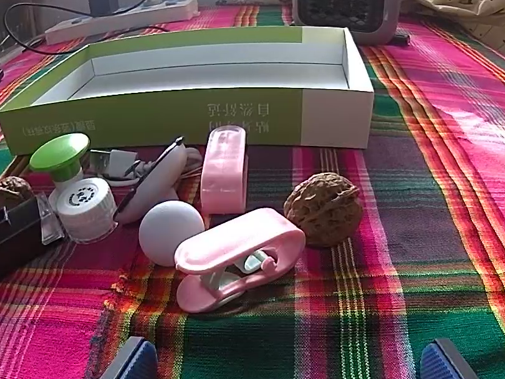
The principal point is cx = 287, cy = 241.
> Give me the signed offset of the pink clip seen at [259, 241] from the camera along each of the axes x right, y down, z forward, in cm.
(-0.9, 0.0, 12.7)
